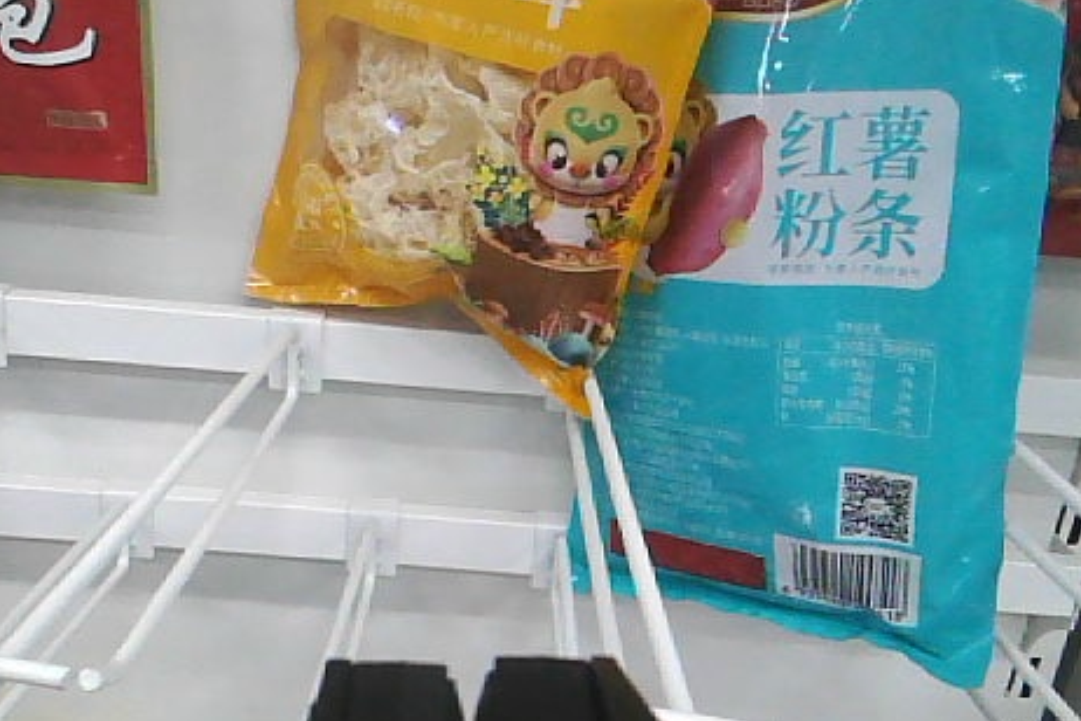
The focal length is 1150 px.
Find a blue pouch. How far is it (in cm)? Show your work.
Position in the image: (810, 380)
Edge pixels: (649, 255), (1028, 300)
Apparent size = sqrt((1028 - 649)^2 + (300 - 255)^2) = 382 px
Real size: about 13.9 cm
Distance from the camera = focal length * real size / apparent size = 1150 * 13.9 / 382 = 41.8 cm
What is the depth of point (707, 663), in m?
0.64
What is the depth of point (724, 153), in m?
0.44
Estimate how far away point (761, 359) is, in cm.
45.7
